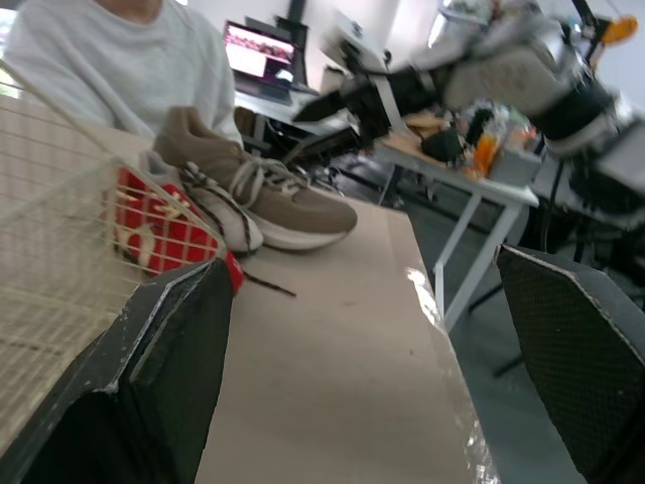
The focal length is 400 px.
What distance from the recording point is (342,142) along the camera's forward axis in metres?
0.41

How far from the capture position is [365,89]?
0.36 metres

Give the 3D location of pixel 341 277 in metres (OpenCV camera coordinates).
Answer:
(0.017, 0.039, 0.430)

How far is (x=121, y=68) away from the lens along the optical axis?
72.5 centimetres

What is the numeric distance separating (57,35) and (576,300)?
0.83 meters

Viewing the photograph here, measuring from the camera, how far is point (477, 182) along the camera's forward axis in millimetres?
1274

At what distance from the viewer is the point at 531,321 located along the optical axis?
0.284 ft

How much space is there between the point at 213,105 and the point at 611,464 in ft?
3.14

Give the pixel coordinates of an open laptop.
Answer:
[259,51]

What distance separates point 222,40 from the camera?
90.1cm

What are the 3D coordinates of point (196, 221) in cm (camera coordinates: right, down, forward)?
(-6.8, -1.1, 21.2)

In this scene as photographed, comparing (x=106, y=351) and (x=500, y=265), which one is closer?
(x=106, y=351)

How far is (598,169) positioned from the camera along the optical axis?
0.32 m

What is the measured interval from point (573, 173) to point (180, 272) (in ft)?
1.18

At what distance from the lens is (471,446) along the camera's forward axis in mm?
280

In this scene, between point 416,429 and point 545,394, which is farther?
point 416,429

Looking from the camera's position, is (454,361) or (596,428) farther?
(454,361)

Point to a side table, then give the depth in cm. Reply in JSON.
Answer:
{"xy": [484, 184], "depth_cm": 128.0}

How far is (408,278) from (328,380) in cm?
21.1
